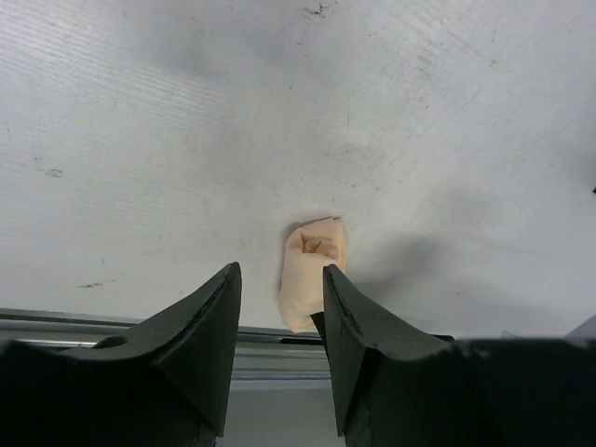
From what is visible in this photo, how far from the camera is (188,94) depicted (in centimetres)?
21.9

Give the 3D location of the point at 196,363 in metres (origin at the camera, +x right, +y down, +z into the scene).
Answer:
(-0.022, 0.030, 0.081)

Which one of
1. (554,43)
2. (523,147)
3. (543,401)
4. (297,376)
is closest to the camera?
(543,401)

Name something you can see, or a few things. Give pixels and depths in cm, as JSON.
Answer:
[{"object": "underwear", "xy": [313, 269], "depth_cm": 31.0}]

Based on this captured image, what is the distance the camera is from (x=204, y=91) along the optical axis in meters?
0.22

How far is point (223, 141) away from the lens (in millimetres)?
244

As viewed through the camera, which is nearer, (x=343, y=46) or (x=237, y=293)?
(x=237, y=293)

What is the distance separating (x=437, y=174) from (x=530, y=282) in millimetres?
290

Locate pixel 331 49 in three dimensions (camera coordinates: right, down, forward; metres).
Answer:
(0.021, -0.109, 0.223)

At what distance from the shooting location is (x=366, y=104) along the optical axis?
25.5cm

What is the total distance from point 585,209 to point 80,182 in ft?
1.64

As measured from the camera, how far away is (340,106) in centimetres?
25.0

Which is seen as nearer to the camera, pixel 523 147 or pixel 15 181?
pixel 15 181

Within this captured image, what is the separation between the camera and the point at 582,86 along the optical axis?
294 millimetres

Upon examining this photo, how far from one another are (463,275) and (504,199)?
11.1 centimetres

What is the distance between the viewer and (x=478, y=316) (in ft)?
1.69

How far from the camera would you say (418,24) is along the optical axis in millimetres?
227

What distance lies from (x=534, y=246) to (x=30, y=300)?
0.52 m
